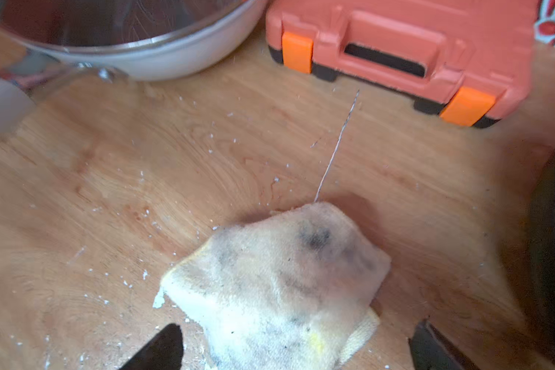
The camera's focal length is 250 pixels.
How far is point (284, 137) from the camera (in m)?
0.277
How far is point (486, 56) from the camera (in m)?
0.239
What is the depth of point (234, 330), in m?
0.187
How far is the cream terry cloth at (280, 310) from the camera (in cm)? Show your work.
Actual size ≈ 15.5 cm
Endpoints: (212, 357), (376, 247)
Apparent size = √((376 - 212)² + (357 - 247)²) = 197 px
Distance = focal length × actual size / apparent size = 250 × 15.5 / 197 = 19.7 cm
